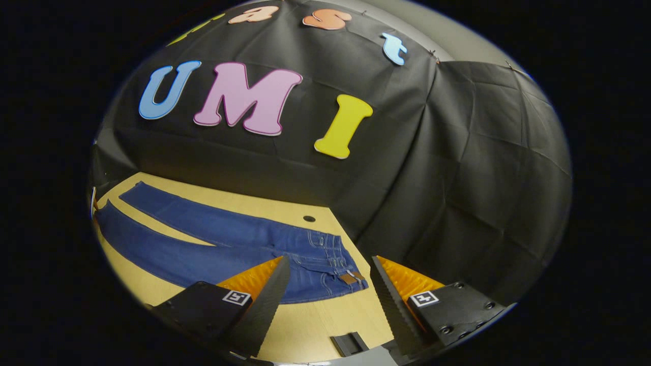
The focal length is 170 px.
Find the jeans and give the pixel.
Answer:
(197, 261)

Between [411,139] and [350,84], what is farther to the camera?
[411,139]

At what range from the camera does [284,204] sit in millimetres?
694

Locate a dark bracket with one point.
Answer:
[348,342]

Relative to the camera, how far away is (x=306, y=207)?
72.4 centimetres

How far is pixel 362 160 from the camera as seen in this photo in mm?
698

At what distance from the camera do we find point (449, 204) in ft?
1.78

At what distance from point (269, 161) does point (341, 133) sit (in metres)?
0.30

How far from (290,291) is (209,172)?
1.860 feet

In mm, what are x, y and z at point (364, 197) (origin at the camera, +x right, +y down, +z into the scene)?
(189, 62, 795)

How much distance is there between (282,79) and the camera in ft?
1.45

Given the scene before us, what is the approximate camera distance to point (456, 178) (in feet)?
1.71

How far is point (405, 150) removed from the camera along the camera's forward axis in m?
0.68

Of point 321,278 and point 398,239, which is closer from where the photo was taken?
point 321,278

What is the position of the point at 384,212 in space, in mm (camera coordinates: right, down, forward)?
(289, 142, 763)

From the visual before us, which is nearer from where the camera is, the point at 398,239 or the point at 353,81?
the point at 353,81

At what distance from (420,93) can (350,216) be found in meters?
0.81

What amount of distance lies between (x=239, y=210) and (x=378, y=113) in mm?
725

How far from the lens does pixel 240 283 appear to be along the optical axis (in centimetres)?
7.7
